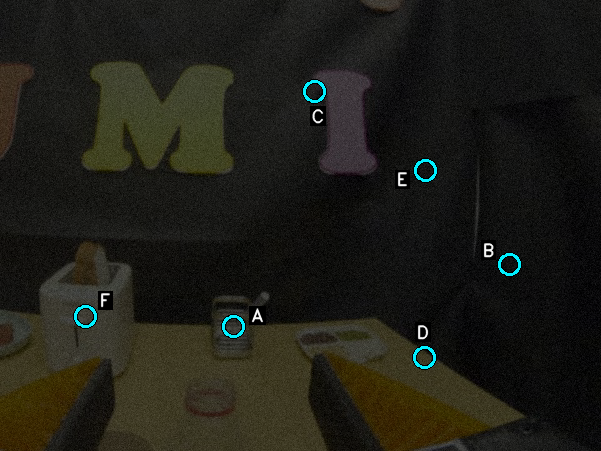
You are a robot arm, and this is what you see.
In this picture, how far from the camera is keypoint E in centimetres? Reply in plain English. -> Roughly 108.0 centimeters from the viewpoint.
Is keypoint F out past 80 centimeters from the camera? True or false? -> false
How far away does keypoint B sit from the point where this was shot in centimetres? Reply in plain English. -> Its depth is about 103.0 centimeters.
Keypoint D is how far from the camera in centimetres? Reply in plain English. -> It's about 68.9 centimeters away.
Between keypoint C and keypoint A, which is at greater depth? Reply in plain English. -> My answer is keypoint C.
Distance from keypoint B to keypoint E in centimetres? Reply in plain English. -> About 37.9 centimeters.
